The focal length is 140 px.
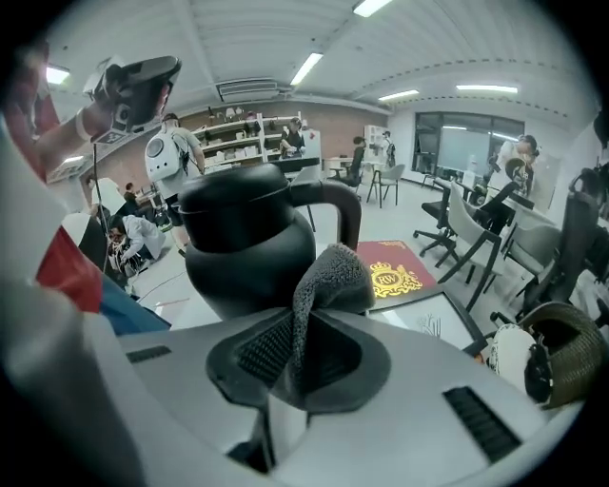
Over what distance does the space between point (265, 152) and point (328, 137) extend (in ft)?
7.26

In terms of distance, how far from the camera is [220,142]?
281.3cm

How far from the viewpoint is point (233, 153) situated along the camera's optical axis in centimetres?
301.2

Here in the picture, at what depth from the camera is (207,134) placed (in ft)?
8.94

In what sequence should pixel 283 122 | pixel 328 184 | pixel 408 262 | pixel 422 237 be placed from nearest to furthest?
pixel 328 184
pixel 408 262
pixel 422 237
pixel 283 122

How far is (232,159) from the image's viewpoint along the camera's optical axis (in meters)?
3.06

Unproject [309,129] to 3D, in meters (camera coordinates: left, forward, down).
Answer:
(-0.170, 3.396, -2.980)

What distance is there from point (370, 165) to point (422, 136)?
11.600 feet

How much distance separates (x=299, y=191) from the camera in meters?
0.12

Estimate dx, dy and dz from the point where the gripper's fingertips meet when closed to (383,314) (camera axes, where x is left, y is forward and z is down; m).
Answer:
(-0.106, 0.047, 0.042)

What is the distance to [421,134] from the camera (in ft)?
11.29

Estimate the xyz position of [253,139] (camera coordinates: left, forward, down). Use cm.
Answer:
(121.9, 300.0, -241.8)

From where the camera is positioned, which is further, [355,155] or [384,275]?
[355,155]

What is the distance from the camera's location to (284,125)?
3133mm

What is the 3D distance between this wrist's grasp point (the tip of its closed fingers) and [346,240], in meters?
0.09

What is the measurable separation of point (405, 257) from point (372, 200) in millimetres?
2866

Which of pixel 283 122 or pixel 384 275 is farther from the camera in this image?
pixel 283 122

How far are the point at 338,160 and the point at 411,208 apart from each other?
2917 mm

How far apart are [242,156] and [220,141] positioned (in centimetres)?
67.8

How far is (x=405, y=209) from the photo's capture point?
2.23m

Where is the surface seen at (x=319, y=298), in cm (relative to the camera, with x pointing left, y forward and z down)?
(-1.1, 9.8, 4.3)

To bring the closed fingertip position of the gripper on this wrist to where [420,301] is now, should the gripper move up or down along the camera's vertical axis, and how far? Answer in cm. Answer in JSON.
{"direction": "down", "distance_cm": 3.4}

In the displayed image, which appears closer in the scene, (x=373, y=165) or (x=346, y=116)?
(x=373, y=165)

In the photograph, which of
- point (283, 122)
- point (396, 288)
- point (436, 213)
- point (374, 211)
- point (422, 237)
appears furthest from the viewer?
point (283, 122)

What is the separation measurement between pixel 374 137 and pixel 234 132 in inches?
178.00

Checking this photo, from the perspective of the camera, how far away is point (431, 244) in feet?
3.85

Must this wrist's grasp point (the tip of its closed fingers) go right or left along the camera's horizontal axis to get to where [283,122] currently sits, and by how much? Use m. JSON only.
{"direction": "left", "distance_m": 0.516}
